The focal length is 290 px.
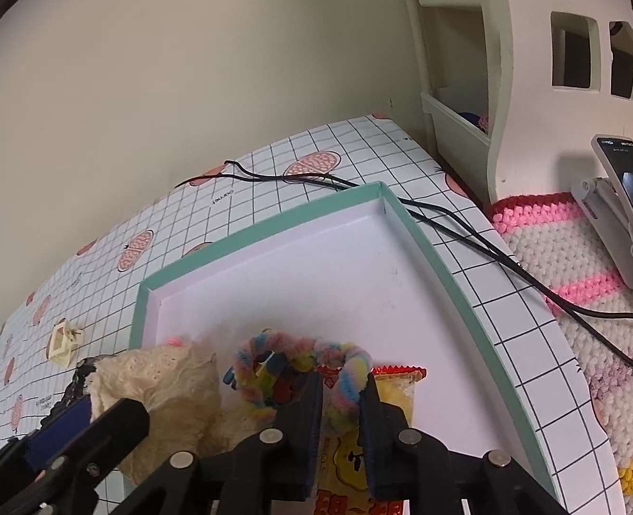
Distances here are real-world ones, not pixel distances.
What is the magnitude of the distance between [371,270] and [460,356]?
85mm

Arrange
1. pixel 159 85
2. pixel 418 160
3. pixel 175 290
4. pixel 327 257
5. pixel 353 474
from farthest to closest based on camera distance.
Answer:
1. pixel 159 85
2. pixel 418 160
3. pixel 175 290
4. pixel 327 257
5. pixel 353 474

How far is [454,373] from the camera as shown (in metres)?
0.14

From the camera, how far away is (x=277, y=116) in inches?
16.44

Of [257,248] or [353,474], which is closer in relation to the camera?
[353,474]

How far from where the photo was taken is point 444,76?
379 mm

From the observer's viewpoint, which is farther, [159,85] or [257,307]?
[159,85]

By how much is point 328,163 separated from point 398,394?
0.27 metres

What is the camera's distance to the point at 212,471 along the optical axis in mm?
60

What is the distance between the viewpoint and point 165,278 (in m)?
0.23

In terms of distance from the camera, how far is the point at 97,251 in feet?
1.31

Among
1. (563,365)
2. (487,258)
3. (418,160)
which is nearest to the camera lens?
(563,365)

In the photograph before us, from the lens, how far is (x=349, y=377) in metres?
0.10

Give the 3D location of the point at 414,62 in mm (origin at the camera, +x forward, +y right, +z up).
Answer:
(371, 144, 316)

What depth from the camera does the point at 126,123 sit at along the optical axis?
14.34 inches

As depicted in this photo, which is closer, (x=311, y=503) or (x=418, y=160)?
(x=311, y=503)

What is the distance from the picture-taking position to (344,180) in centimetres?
28.9

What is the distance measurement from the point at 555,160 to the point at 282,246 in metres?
0.26

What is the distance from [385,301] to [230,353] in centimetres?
11.0

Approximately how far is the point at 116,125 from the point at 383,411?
52.2cm

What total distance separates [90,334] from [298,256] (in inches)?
10.65

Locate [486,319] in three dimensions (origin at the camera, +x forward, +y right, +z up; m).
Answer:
(0.153, 0.103, -0.035)

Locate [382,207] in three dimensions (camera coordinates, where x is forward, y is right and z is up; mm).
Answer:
(229, 52, 41)
